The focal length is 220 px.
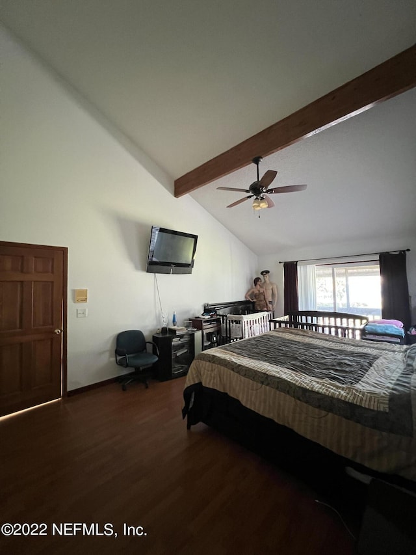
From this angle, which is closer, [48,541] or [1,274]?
[48,541]

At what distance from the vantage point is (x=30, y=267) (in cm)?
268

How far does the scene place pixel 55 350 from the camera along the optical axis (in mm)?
2838

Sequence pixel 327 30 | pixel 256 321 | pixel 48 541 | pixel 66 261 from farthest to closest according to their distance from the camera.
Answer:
pixel 256 321
pixel 66 261
pixel 327 30
pixel 48 541

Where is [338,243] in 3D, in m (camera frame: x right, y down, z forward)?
(2.88, -0.75, 4.93)

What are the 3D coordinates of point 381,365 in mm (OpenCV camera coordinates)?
(1450, 737, 1859)

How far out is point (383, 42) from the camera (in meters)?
1.95

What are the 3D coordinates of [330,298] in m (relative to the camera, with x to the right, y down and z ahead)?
(2.93, 0.50, 5.33)

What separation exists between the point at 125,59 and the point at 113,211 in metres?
1.78

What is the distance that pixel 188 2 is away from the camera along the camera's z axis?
6.55 feet

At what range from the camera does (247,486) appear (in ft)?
5.05

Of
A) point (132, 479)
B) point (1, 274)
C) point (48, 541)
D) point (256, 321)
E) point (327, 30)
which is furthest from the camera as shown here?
point (256, 321)

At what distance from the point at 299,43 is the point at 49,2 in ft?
8.20

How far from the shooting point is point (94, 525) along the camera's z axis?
4.28 ft

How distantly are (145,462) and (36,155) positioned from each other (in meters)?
3.51

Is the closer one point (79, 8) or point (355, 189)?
point (79, 8)

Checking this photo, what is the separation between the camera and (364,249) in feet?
15.1

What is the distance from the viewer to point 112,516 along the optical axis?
1354mm

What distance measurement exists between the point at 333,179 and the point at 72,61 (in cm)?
377

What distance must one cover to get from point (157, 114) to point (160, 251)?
192 cm

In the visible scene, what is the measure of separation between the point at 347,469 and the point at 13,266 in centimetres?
357

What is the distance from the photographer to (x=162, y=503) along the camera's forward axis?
143 centimetres

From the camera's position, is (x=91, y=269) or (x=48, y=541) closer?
(x=48, y=541)
